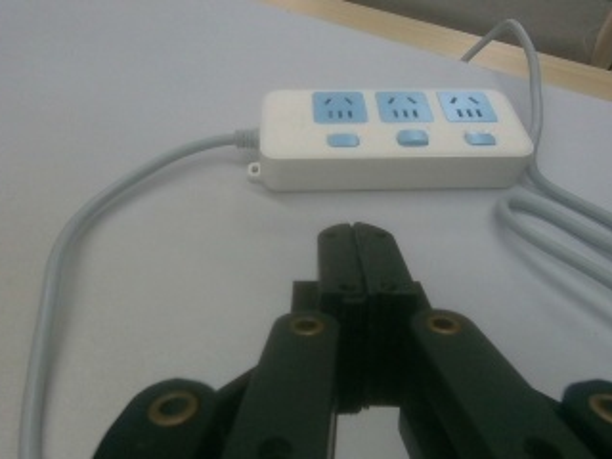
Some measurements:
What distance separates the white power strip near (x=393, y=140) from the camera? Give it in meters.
That's 0.249 meters.
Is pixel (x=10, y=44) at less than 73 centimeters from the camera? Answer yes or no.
Yes
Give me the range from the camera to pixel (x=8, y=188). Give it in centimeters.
It's 26.5 centimeters away.
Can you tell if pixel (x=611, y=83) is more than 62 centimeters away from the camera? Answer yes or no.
No
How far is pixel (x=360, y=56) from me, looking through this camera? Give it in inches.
14.5 inches.
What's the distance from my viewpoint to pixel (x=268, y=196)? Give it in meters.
Estimated at 0.260 meters.
